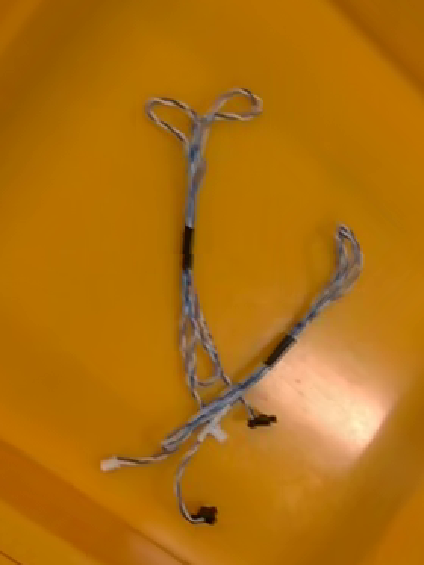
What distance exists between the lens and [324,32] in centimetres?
31.5

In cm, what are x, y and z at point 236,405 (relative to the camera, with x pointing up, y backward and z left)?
(-6.1, -29.5, -1.2)

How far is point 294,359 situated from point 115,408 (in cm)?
9.4

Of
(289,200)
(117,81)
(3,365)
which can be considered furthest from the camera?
(289,200)

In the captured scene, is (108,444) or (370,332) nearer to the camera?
(108,444)

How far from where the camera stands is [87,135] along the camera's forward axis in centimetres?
27.4

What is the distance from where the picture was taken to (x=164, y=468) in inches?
11.10

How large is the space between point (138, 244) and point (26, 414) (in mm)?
94

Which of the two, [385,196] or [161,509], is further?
[385,196]

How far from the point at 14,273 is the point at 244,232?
11.1 cm

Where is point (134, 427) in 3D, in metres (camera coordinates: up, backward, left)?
(-0.069, -0.278, 0.037)

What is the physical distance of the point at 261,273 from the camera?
0.30m

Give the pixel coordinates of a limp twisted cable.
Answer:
(187, 244)

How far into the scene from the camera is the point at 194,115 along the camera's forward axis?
28.8 cm

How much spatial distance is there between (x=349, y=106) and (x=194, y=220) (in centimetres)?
10.1

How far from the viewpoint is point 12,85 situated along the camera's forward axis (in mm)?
263

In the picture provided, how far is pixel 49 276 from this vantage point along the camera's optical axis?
266 millimetres

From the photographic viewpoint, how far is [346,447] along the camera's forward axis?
0.32 meters
